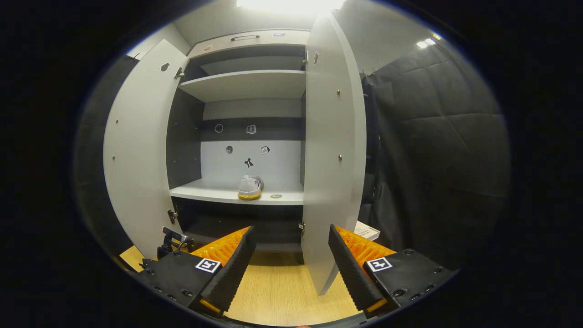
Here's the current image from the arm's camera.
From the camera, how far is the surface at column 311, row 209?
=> 30.8 cm.
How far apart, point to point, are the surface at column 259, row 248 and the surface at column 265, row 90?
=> 65.9 cm.
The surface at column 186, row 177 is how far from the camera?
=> 49.1 cm.
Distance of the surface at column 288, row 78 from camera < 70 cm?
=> Yes.
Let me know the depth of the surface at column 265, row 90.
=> 50.8 cm.
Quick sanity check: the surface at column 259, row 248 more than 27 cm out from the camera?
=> Yes.
